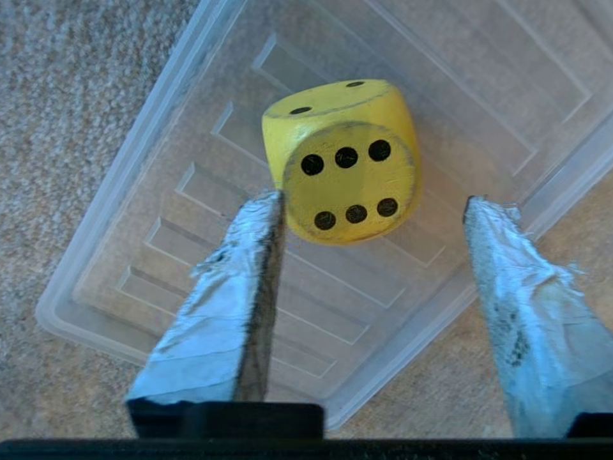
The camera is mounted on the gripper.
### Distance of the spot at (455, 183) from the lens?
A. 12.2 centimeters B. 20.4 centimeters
B

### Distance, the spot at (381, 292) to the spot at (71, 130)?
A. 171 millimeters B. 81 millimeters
A

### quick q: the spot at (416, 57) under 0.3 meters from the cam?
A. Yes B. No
A

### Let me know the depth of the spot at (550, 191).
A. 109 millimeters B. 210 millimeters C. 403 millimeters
B

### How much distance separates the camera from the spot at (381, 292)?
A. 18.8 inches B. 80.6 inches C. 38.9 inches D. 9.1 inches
D

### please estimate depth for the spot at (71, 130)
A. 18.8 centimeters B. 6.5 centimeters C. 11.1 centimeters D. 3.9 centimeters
A

